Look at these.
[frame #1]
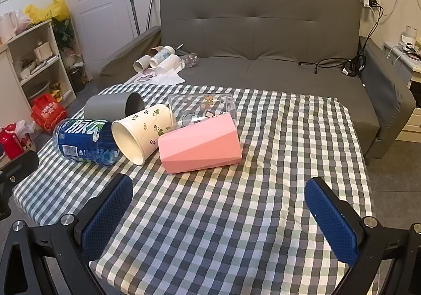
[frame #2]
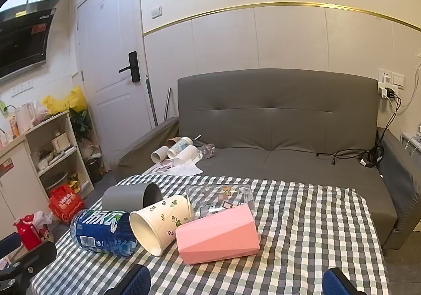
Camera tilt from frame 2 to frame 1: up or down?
down
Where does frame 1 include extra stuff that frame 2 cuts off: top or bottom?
bottom
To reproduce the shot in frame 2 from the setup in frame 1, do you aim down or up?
up
